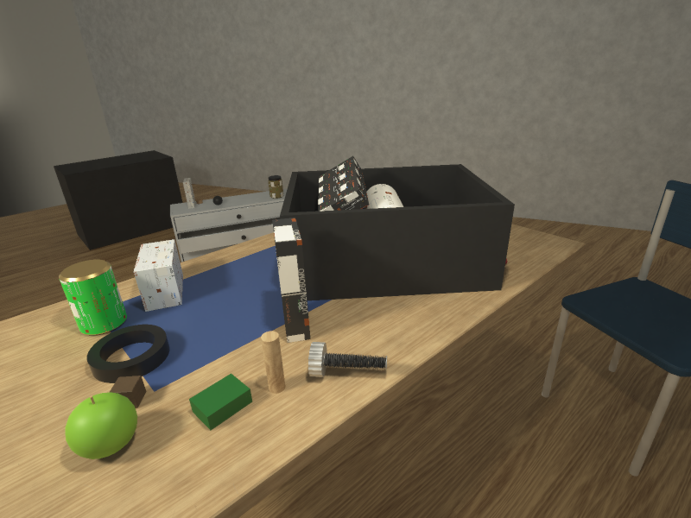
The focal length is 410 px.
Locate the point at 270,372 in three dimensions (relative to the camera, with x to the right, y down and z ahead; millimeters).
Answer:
(-98, 149, 532)

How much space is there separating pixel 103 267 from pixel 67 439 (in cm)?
30.5

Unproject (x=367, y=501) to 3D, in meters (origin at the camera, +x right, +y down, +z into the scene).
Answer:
(0.071, 0.776, 1.299)

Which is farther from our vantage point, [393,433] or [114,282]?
[393,433]

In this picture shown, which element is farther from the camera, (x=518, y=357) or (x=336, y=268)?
(x=518, y=357)

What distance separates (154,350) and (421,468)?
1.128m

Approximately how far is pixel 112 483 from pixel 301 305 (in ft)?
1.021

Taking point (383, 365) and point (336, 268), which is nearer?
point (383, 365)

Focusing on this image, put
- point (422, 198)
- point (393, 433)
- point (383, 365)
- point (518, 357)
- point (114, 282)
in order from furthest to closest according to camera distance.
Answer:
point (518, 357) → point (393, 433) → point (422, 198) → point (114, 282) → point (383, 365)

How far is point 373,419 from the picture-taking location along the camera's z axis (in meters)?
1.593

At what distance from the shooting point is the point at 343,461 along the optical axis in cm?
143.0

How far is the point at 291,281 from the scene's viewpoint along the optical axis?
59.9cm

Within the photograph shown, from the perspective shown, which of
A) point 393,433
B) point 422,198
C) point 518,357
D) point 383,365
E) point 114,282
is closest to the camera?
point 383,365

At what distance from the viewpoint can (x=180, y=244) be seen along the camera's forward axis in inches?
90.02

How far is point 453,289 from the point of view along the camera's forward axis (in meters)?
0.761

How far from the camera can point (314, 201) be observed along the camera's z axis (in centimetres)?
96.9

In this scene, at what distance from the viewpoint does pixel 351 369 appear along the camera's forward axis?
586 mm

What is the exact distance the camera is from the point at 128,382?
533mm

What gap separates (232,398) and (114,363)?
0.199 metres

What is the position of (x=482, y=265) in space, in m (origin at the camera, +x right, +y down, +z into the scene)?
(0.250, 0.012, 0.741)

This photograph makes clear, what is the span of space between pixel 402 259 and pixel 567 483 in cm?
114.0

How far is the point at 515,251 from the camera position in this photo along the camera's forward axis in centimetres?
91.5

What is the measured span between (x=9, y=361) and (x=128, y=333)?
0.180 m
